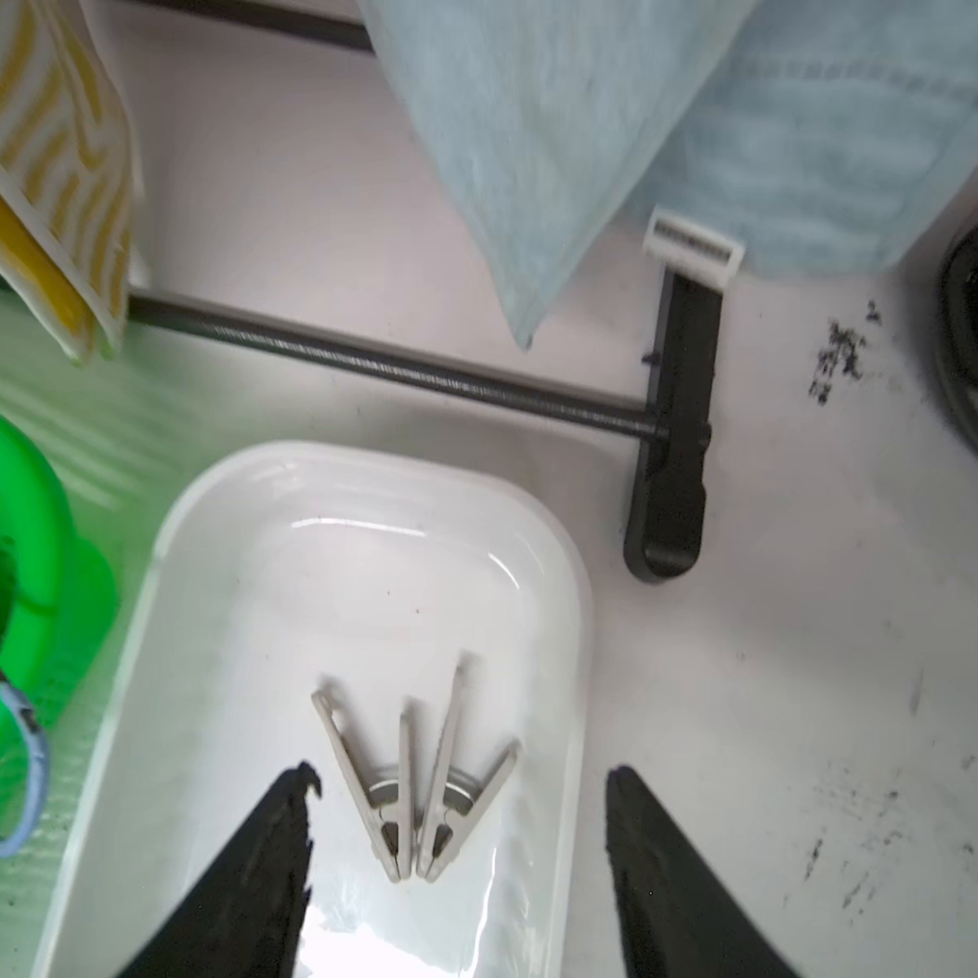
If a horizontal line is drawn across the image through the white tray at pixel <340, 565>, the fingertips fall below it.
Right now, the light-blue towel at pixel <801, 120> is 13.9 centimetres from the gripper tips.
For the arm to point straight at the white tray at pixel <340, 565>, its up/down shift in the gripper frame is 6.2 centimetres down.
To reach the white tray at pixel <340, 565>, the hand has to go left.
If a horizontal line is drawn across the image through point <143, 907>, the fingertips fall above it.
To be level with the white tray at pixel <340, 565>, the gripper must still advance 15.5 centimetres.
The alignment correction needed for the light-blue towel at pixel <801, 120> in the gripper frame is 6.9 centimetres right and 10.0 centimetres up.
